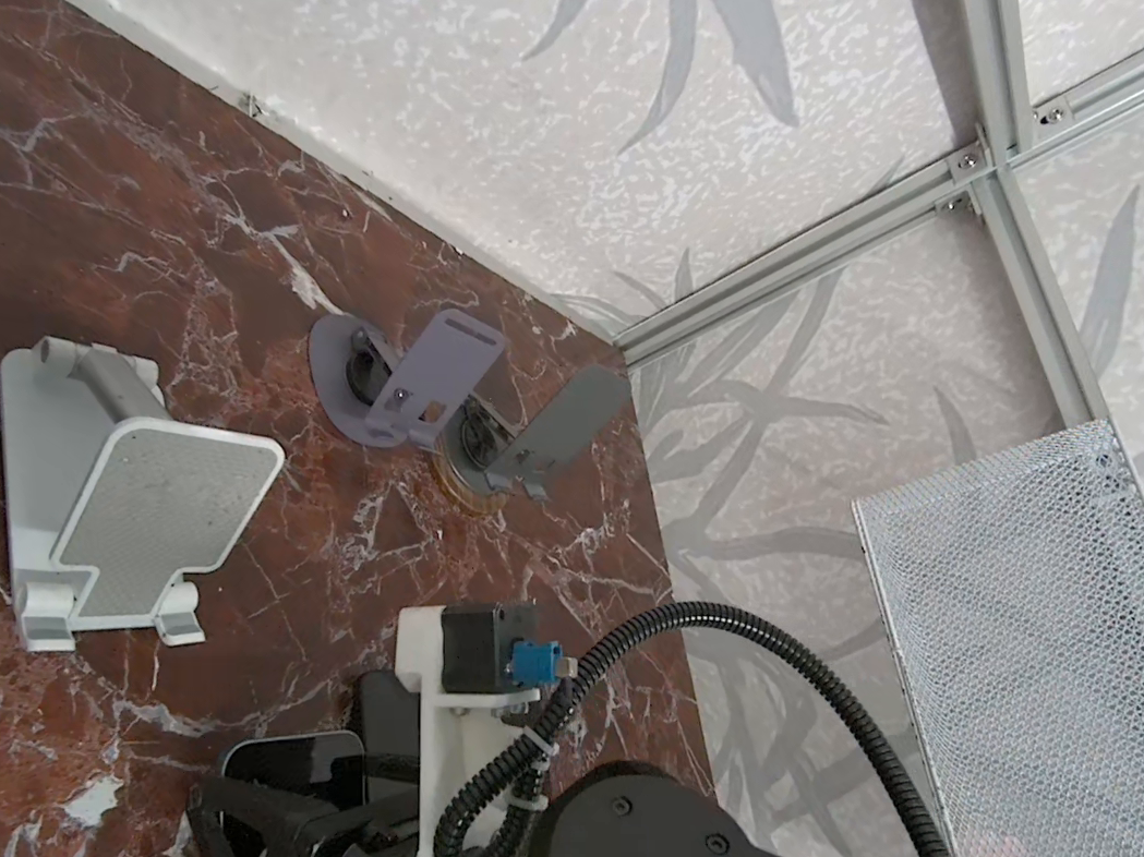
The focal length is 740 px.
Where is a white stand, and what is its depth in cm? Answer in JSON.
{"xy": [134, 491], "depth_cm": 25.3}
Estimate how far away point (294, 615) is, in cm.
37.9
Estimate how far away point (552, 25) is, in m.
0.487
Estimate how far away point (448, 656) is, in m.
0.273
